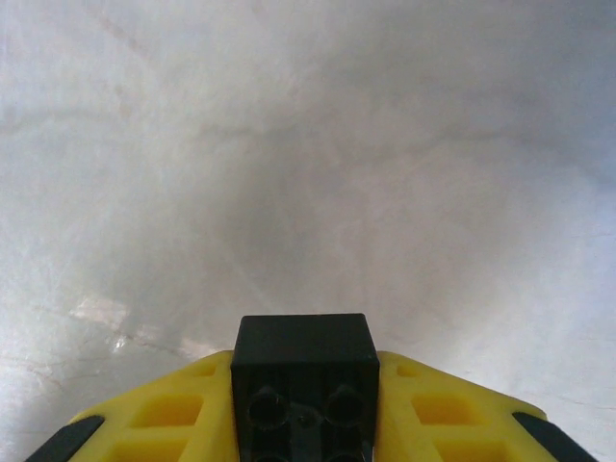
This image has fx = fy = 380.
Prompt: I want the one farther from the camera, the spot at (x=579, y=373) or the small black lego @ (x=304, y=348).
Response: That's the spot at (x=579, y=373).

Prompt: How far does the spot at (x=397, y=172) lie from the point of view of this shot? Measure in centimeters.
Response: That's 14.1 cm.

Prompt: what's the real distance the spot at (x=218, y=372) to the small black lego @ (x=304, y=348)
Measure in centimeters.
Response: It's about 1.9 cm.

